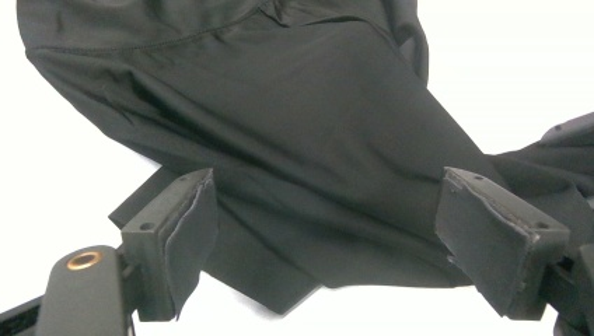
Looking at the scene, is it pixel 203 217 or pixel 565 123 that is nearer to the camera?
pixel 203 217

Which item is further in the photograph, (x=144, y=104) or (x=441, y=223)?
(x=144, y=104)

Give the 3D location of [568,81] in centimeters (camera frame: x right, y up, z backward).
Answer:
(20.6, 6.5, -22.8)

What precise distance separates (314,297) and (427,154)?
10.1cm

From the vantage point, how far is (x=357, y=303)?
5.12 inches

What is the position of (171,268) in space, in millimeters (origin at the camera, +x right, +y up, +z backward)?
(-28, -23, -67)

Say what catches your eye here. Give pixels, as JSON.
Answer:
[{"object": "cloth", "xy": [294, 140]}]

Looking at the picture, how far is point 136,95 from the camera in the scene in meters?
0.183

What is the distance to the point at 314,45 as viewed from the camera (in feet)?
0.707

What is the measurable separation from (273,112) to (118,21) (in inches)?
5.91

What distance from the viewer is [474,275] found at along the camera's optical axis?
0.078m

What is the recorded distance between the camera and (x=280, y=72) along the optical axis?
202 millimetres

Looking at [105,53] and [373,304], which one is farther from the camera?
[105,53]

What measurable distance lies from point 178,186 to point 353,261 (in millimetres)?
81

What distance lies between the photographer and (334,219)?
0.148 metres

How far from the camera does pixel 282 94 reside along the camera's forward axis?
19.0 cm

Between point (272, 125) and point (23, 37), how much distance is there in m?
0.190

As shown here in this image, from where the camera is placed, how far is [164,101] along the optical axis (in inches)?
6.96
